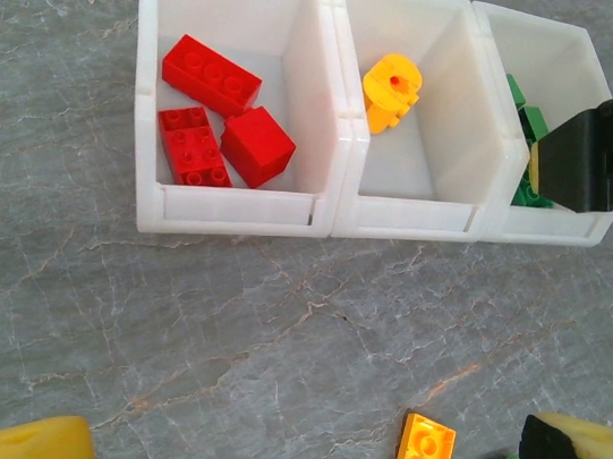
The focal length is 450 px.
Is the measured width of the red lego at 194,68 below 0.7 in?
No
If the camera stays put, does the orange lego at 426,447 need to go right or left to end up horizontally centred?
left
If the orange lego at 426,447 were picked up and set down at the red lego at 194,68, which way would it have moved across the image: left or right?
left
